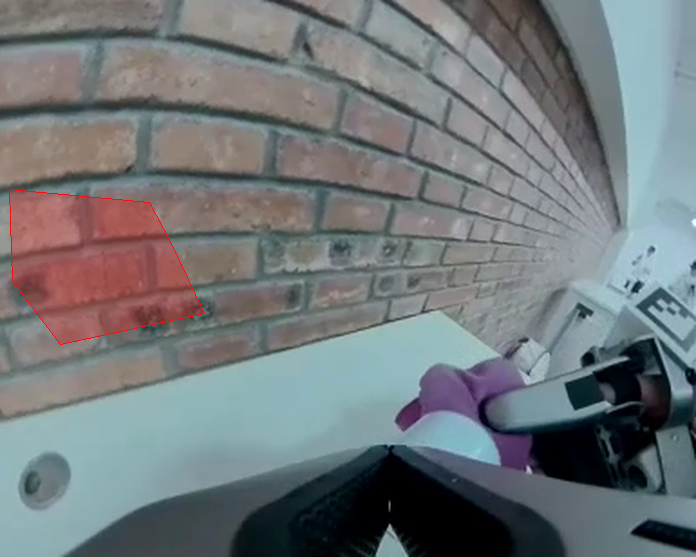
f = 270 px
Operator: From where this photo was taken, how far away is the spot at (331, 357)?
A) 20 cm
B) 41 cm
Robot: B
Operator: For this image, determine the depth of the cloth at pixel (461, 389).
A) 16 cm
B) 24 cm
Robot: A
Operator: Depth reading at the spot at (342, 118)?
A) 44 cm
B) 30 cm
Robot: B
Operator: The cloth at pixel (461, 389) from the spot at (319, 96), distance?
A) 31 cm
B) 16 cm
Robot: A
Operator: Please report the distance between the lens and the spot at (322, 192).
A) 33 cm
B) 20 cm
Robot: A
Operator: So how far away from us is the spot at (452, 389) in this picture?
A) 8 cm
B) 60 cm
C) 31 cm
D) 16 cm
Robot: D
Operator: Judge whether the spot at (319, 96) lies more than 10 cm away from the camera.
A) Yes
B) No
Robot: A
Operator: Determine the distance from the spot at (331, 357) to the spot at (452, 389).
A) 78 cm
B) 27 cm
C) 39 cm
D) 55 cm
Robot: B
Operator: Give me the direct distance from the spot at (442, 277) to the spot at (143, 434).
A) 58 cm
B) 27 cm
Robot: A
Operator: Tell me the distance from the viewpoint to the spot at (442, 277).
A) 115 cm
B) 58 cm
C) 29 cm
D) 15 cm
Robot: B
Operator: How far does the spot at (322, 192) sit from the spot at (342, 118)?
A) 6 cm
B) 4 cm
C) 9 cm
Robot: C
